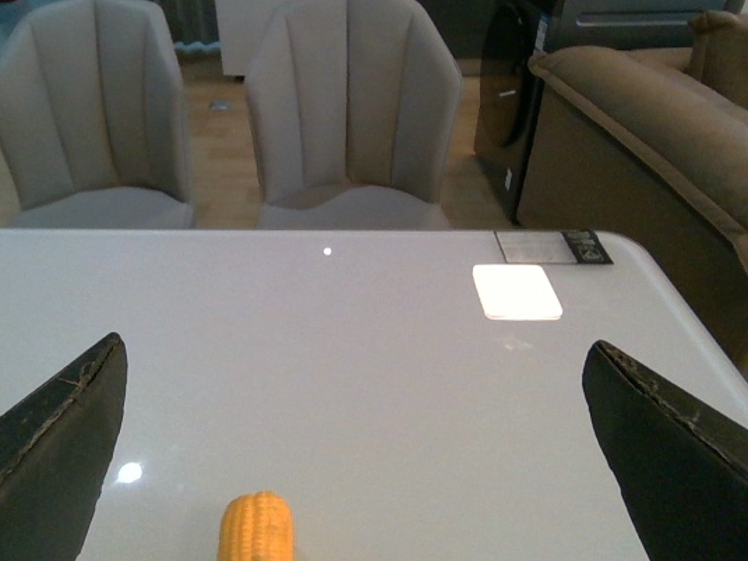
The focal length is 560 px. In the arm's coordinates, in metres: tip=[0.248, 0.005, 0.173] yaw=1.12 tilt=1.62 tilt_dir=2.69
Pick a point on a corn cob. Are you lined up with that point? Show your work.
Corn cob: pixel (256, 526)
Spot straight below the gripper: below the image
Error right in the image ~ -0.052 m
Error up in the image ~ 0.160 m
Image right, in the arm's axes = (cos(yaw), sin(yaw)) = (cos(1.12), sin(1.12)) = (0.436, 0.900)
Image up, in the arm's axes = (-sin(yaw), cos(yaw)) = (-0.900, 0.436)
Move = error right * image right + error up * image up = -0.052 * (0.436, 0.900) + 0.160 * (-0.900, 0.436) = (-0.167, 0.023) m
Goal = tip + move = (0.248, 0.005) + (-0.167, 0.023) = (0.081, 0.028) m
Distance to move = sqrt((-0.167)**2 + 0.023**2) = 0.169 m
Lined up (within 0.02 m)? 0.169 >= 0.02, so no
